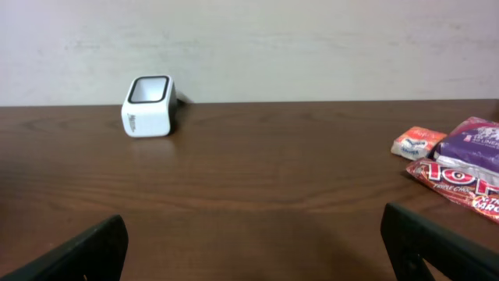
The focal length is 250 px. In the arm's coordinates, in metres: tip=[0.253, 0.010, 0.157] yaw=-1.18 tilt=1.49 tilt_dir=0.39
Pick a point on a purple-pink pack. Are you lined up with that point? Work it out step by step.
Purple-pink pack: pixel (466, 151)
Where the gripper would land, going straight down: below the image
Offset right in the image: about 0.283 m
Offset up in the image: about 0.214 m
Image right, in the arm's axes = (cos(yaw), sin(yaw)) = (cos(-1.18), sin(-1.18)) = (0.381, -0.925)
Image up, in the arm's axes = (-sin(yaw), cos(yaw)) = (0.925, 0.381)
Move = offset right * image right + offset up * image up = 0.283 * (0.381, -0.925) + 0.214 * (0.925, 0.381) = (0.306, -0.180) m
New position = tip + move = (0.253, 0.010) + (0.306, -0.180) = (0.559, -0.170) m
Distance to move = sqrt(0.306^2 + (-0.180)^2) = 0.355 m
Lined up (within 0.02 m)? 0.355 >= 0.02, so no
